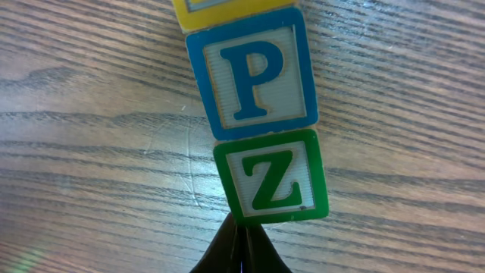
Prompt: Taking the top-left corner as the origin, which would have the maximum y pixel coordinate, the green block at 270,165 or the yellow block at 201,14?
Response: The green block

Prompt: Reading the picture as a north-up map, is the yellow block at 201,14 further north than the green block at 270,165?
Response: Yes

